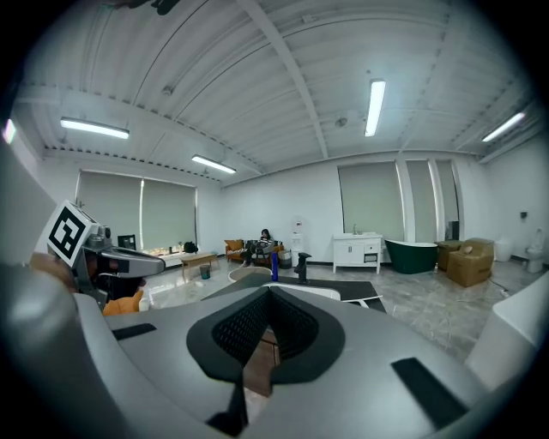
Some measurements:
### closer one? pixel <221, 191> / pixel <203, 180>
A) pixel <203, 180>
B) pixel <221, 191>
A)

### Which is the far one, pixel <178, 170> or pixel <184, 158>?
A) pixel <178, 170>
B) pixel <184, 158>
A)

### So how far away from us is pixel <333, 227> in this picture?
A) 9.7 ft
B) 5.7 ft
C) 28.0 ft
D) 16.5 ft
A)

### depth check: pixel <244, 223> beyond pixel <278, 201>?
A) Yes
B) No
A)

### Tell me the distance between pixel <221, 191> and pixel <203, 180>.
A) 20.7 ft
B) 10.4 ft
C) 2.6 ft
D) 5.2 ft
C)

